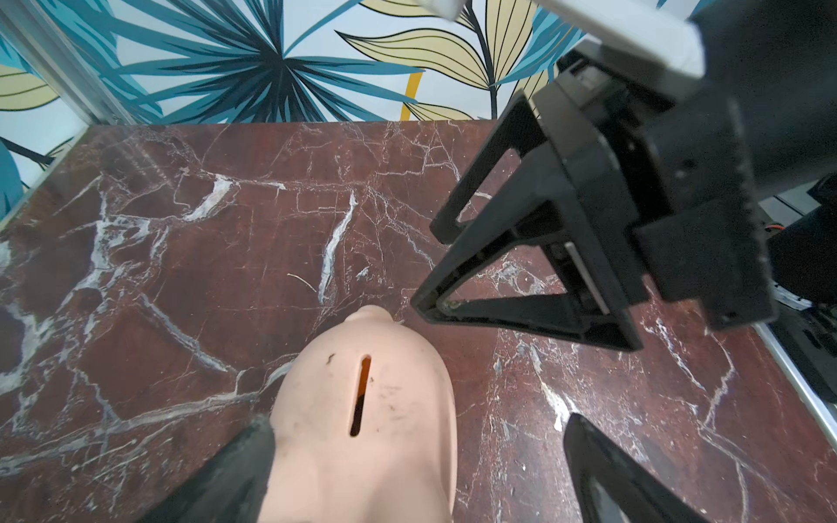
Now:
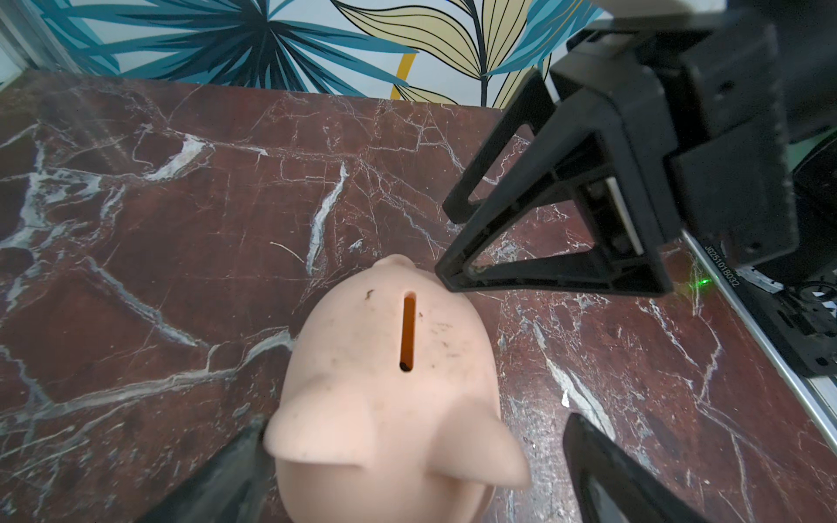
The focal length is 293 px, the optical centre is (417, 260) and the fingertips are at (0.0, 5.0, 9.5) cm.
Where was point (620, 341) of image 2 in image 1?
[620, 363]
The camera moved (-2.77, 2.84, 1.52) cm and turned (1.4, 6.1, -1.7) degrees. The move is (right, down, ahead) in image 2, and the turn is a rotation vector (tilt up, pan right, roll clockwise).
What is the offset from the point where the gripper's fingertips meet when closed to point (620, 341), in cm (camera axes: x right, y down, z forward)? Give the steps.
Match in image 1: (620, 363)
Lens distortion: small
With the camera's turn undone = (620, 363) rotated by (-1.4, -6.1, 1.7) degrees = (575, 369)
Shift in x = 575 − 620 = -45 px
Pixels from centre = 575 − 417 = 158 px
Depth = (focal length × move right − pixels from centre × move ahead) / shift = (293 × (-2.77) − 158 × 1.52) / (-45) = (-811.61 − 240.16) / (-45) = -1051.77 / (-45) = 23.4 cm
Right of the camera ≈ 16.2 cm
Down from the camera ≈ 6.0 cm
From the fingertips = (right, down, depth) − fingertips = (16.2, 6.0, 23.4) − (0.0, 5.0, 9.5) = (16.2, 1.0, 13.9) cm
Between the fingers? no
